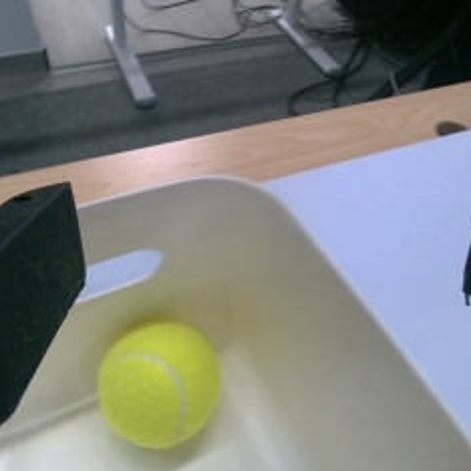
Operator: Estimate the distance from the camera to the yellow-green tennis ball. In centimeters, please.
Robot: 22.0
Operator: What's the minimum gripper opening that fits around the yellow-green tennis ball? In centimeters, please.
Robot: 6.3
